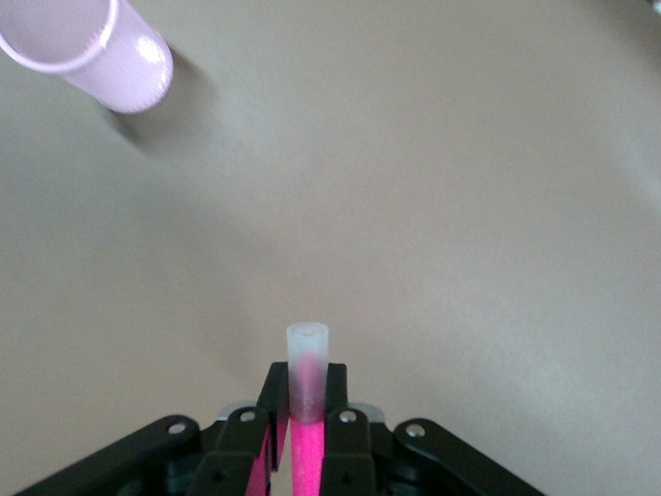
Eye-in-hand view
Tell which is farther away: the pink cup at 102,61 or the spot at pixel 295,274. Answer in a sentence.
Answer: Ranking the pink cup at 102,61 and the spot at pixel 295,274 by depth, the farther comes out as the spot at pixel 295,274.
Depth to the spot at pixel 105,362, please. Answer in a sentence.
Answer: From the viewpoint of this photo, the spot at pixel 105,362 is 371 mm away.
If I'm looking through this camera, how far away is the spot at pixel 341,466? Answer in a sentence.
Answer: The spot at pixel 341,466 sits 90 mm from the camera.
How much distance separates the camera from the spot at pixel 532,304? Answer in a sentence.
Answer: The depth of the spot at pixel 532,304 is 360 mm.
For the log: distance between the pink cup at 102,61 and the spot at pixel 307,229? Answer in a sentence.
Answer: The pink cup at 102,61 and the spot at pixel 307,229 sit about 197 mm from each other.
